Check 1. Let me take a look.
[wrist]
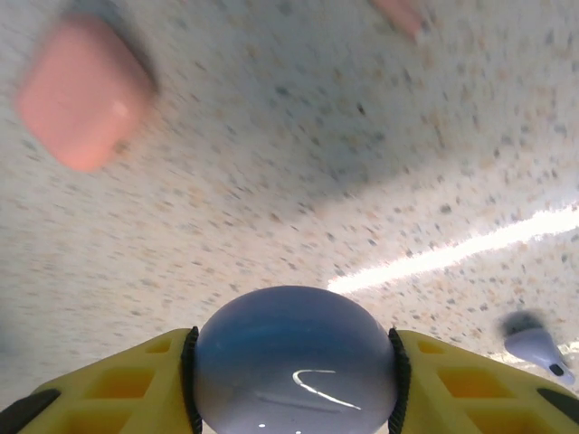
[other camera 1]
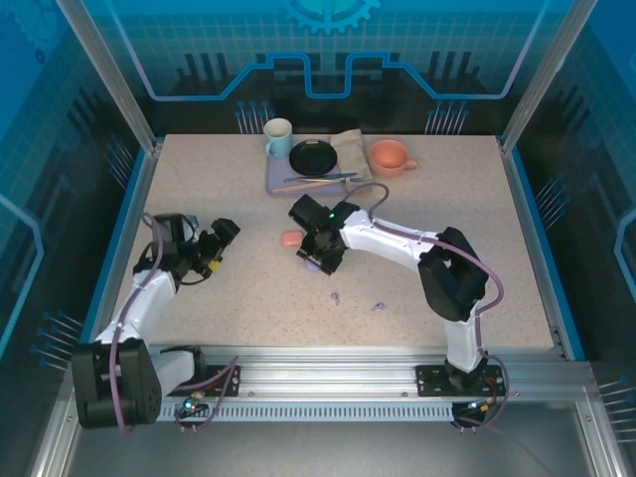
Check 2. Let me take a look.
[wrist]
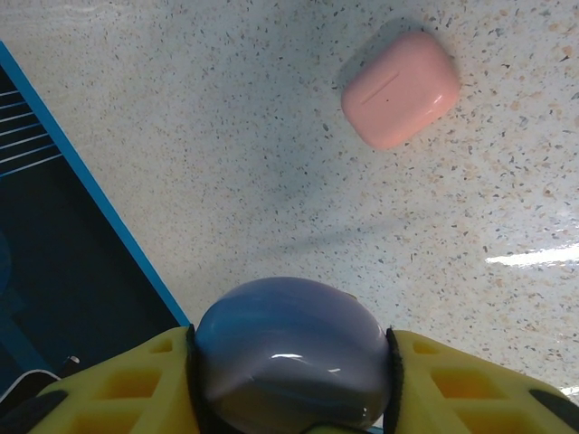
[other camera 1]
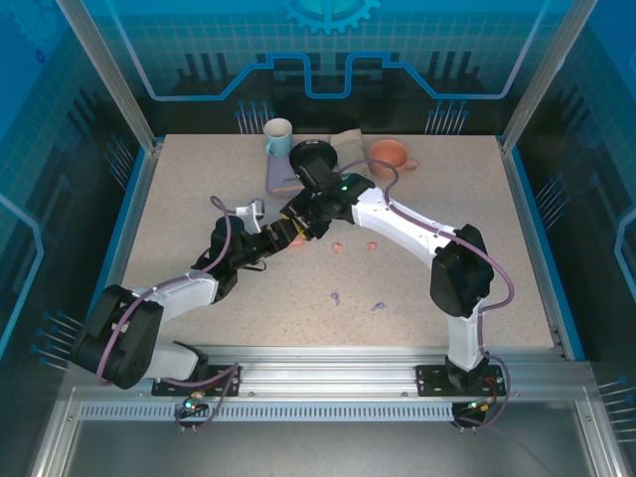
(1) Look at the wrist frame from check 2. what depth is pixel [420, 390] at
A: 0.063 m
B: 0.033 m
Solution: A
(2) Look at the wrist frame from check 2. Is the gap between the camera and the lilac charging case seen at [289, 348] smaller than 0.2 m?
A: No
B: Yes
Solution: B
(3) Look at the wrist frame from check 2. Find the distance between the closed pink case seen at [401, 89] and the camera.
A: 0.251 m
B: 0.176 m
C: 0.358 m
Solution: B
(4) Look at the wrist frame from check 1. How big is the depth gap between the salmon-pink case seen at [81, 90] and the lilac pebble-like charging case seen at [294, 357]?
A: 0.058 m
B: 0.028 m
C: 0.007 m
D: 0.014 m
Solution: A
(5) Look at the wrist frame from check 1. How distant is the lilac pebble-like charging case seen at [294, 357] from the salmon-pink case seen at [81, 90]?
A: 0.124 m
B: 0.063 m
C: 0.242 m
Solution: A
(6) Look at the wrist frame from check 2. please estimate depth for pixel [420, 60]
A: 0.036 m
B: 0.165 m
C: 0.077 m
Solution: B
